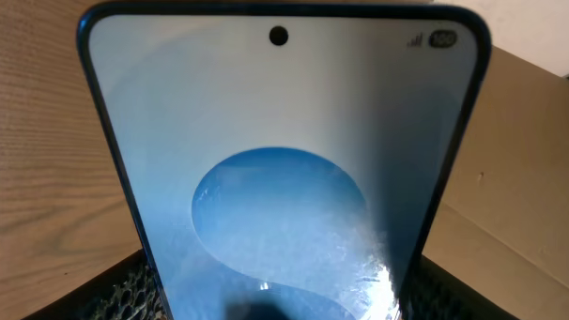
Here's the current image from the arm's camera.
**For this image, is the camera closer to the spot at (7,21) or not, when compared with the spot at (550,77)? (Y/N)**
Y

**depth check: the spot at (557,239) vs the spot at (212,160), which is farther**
the spot at (557,239)

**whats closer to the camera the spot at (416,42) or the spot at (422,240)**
the spot at (416,42)

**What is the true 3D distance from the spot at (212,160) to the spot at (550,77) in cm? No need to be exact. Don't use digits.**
ninety-five centimetres

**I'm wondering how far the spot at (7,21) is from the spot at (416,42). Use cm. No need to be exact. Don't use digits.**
nineteen centimetres

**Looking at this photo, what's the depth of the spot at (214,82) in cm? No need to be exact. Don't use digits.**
six centimetres

